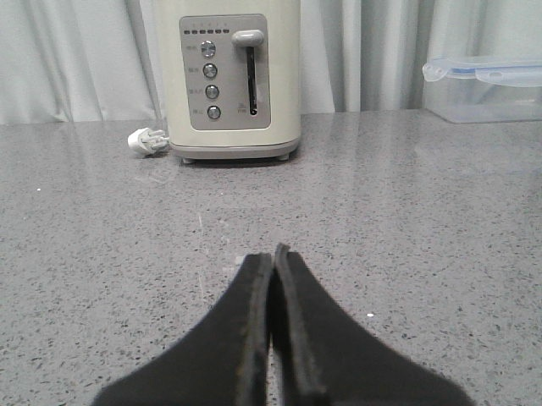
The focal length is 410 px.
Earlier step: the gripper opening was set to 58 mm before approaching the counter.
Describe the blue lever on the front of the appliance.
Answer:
The lever on the front of the appliance is cream, not blue.
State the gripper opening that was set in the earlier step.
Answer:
The gripper opening was set to 58 mm.
Is the point at [135, 382] nearer to the point the photo was taken from than the point at [154, 195]?
Answer:
yes
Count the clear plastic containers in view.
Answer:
There is one clear plastic container in view.
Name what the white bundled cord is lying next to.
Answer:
The cream toaster
